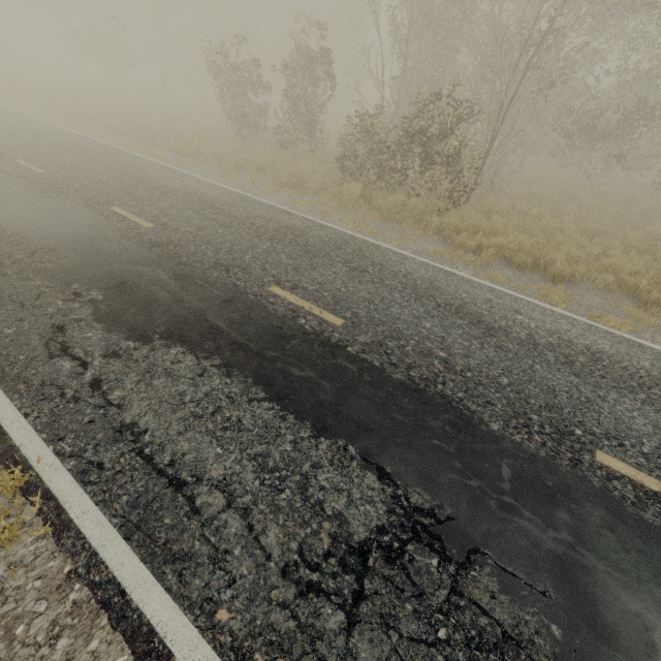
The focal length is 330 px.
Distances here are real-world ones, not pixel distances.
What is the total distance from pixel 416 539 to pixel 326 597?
2.87 ft

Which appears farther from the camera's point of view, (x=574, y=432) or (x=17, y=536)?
(x=574, y=432)

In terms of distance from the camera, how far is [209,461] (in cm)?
322

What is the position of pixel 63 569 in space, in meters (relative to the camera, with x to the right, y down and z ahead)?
(-2.07, 1.85, 2.56)

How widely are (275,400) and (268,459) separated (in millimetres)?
729

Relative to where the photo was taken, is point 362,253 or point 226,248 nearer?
point 226,248

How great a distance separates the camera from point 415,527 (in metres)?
2.93

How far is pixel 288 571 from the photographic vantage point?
8.52ft

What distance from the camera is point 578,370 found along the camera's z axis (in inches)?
195

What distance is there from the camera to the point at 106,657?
2232 mm

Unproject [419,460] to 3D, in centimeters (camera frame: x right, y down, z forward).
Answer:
(93, 135, 343)

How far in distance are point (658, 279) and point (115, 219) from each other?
12525 millimetres

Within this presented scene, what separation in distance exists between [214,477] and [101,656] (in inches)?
50.3

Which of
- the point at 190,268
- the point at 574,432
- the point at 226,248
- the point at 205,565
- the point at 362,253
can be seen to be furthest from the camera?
the point at 362,253

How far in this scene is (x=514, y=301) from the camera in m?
6.59

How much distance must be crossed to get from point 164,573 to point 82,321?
358cm

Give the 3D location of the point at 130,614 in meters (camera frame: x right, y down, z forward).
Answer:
(-1.43, 2.02, 2.36)

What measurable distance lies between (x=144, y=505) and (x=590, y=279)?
9867mm

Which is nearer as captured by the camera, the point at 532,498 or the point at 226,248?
the point at 532,498

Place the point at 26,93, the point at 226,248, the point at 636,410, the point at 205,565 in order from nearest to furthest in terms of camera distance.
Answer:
the point at 205,565
the point at 636,410
the point at 226,248
the point at 26,93

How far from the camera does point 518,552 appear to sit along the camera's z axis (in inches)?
112

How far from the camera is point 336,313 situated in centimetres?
534

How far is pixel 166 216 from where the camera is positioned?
768 centimetres
